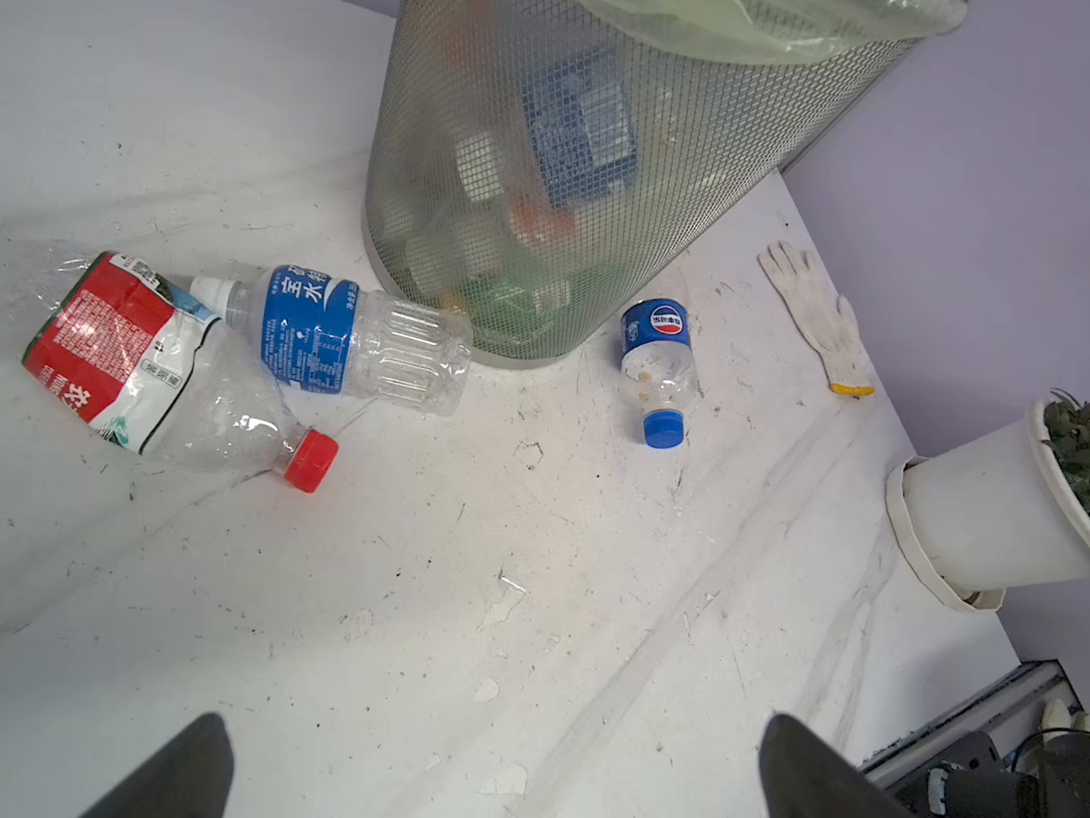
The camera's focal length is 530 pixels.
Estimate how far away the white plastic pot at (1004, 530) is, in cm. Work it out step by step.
Actual size ≈ 13.8 cm
Opposite edges: (943, 578), (1077, 499)
Size in pixels = sqrt((1077 - 943)^2 + (578 - 499)^2) = 156 px
Distance = focal length * actual size / size in pixels = 530 * 13.8 / 156 = 46.9 cm
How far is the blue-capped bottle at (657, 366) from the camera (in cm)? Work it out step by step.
Actual size ≈ 11.7 cm
Opposite edges: (647, 301), (671, 446)
Size in pixels = sqrt((671 - 647)^2 + (446 - 301)^2) = 147 px
Distance = focal length * actual size / size in pixels = 530 * 11.7 / 147 = 42.2 cm
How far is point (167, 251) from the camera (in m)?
0.332
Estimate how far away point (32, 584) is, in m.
0.244
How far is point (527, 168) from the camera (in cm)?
26.8
